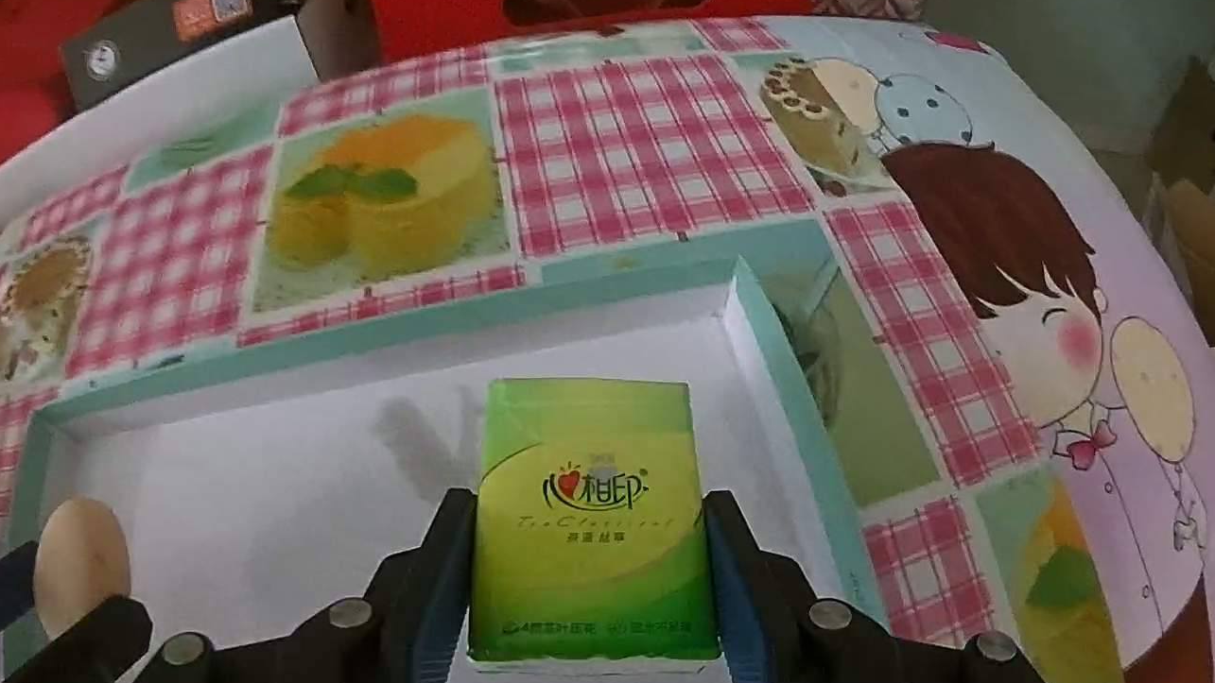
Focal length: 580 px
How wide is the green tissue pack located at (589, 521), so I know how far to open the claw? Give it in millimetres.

~44 millimetres

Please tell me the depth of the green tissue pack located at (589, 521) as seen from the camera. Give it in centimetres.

~10.6 centimetres

